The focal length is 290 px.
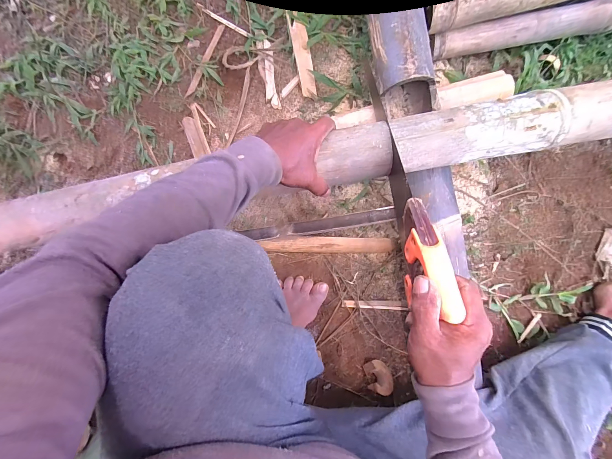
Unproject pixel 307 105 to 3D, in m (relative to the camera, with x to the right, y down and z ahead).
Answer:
(0.003, -0.271, 0.630)

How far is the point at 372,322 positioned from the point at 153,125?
0.618 metres

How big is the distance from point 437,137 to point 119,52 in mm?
664

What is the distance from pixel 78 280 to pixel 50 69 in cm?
67.7

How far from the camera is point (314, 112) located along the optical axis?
24.55 inches

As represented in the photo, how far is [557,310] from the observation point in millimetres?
572

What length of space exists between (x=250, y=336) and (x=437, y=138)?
35.2 centimetres

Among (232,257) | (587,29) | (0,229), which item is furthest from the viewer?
(587,29)

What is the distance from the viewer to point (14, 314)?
169 millimetres

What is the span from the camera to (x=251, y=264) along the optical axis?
0.214 m

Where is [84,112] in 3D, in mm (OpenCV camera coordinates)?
(-462, -244, 609)

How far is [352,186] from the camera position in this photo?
61.4 centimetres

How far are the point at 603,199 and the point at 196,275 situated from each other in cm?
81.9

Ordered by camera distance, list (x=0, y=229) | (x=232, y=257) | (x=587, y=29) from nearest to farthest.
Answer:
1. (x=232, y=257)
2. (x=0, y=229)
3. (x=587, y=29)

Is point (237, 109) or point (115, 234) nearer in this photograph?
point (115, 234)

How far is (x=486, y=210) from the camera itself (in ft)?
1.981

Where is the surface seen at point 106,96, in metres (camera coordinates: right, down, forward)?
(-0.425, -0.283, 0.618)

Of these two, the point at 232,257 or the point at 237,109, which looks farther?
the point at 237,109

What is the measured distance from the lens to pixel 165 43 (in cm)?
62.7

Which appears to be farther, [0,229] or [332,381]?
[332,381]

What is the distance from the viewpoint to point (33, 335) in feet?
0.538

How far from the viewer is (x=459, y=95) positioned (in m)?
0.574

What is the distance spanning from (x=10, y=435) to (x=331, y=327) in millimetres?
502
